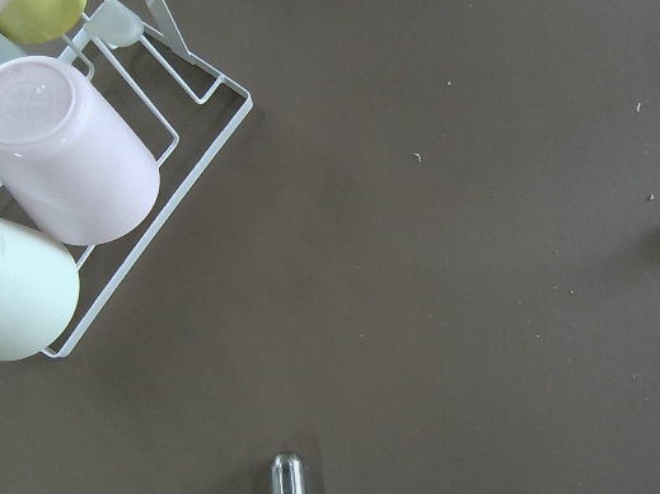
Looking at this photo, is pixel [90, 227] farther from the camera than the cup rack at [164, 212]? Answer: no
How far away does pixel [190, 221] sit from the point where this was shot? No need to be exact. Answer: 43 cm
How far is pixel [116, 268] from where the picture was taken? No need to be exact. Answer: 42 cm
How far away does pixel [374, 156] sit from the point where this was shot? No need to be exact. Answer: 44 cm
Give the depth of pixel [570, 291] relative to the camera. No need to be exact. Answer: 42 cm
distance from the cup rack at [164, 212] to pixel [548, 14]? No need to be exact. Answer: 33 cm
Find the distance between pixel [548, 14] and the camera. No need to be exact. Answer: 46 cm
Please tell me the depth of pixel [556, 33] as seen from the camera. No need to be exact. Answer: 46 cm
